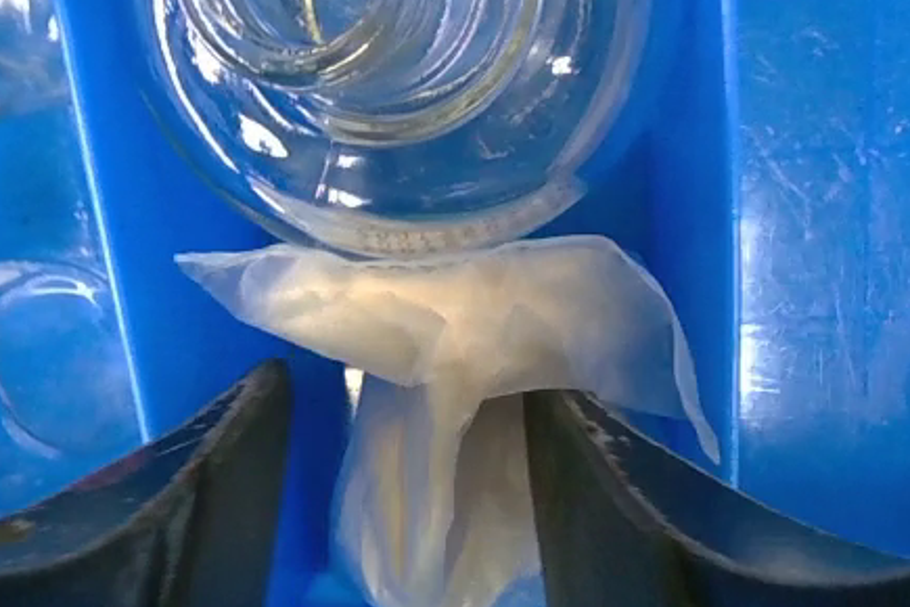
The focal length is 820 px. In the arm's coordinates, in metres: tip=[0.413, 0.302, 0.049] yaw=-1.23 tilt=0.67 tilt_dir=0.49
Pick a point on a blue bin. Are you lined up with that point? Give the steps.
Blue bin: at (858, 195)
Where the gripper would land if lowered straight down: (408, 375)
Offset right in the picture: about 0.083 m
Offset up in the picture: about 0.032 m
Picture right, in the arm's axes = (cos(yaw), sin(yaw)) = (cos(-1.23), sin(-1.23)) = (0.334, -0.942)
Picture up, in the arm's axes = (-sin(yaw), cos(yaw)) = (0.942, 0.334)
Move = offset right * picture right + offset up * picture up = 0.083 * (0.334, -0.942) + 0.032 * (0.942, 0.334) = (0.058, -0.067) m
Target = tip + move = (0.413, 0.302) + (0.058, -0.067) = (0.471, 0.235) m
Distance to move = sqrt(0.058^2 + (-0.067)^2) = 0.089 m
Lined up (within 0.02 m)? 0.089 >= 0.02, so no
